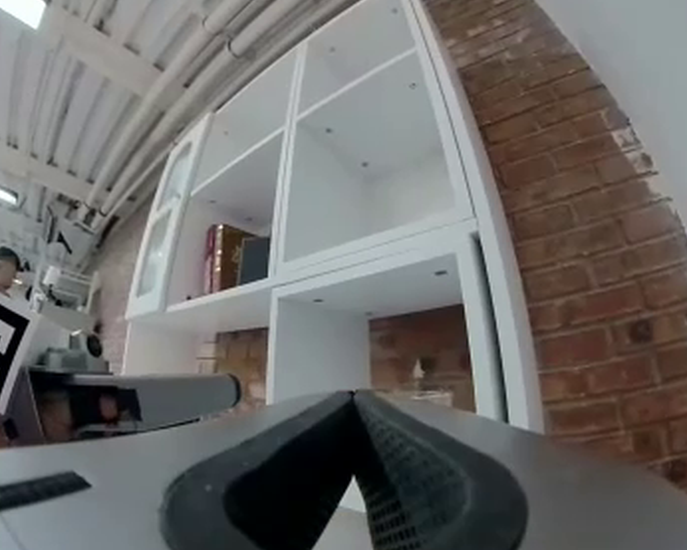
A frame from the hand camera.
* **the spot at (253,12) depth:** 1209 mm
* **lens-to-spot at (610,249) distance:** 418 mm
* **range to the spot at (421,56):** 371 mm
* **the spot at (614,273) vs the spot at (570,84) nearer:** the spot at (614,273)
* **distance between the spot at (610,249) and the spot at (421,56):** 458 mm
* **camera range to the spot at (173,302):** 689 mm
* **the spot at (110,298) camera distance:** 2321 mm
